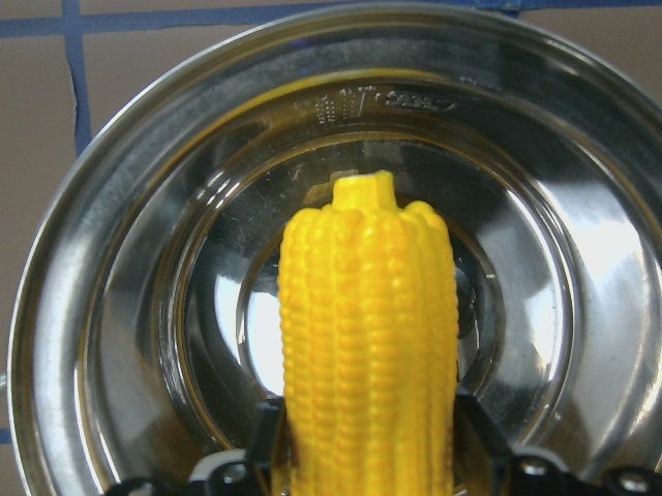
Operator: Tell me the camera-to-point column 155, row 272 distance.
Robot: approximately 199mm
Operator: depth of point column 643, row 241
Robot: approximately 174mm
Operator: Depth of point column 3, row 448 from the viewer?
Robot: approximately 295mm
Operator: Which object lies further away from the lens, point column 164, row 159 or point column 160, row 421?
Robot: point column 160, row 421
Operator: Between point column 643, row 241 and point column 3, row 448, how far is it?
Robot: approximately 362mm
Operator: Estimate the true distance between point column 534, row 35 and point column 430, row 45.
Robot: approximately 30mm
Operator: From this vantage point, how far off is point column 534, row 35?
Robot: approximately 139mm
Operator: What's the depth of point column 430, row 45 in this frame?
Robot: approximately 148mm
